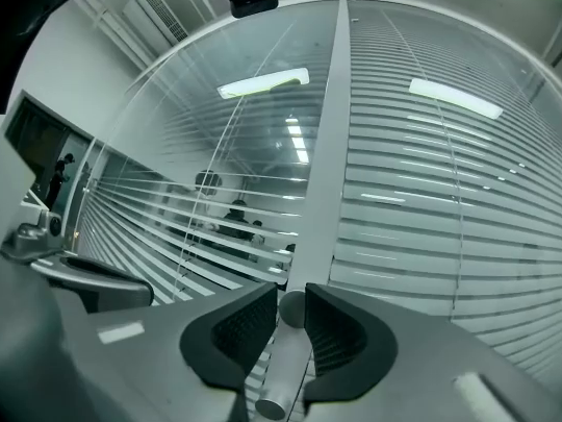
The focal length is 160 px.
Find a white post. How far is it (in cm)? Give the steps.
Position in the image: (326, 156)
Edges: (315, 144), (346, 150)
Size in pixels = √((346 - 315)² + (150 - 144)²) = 32 px
True size ≈ 3.4 cm
Distance = focal length · true size / size in pixels = 160 · 3.4 / 32 = 17.0 cm
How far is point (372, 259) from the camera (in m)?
0.134
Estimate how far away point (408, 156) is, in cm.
15.0
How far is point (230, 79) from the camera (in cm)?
30.8
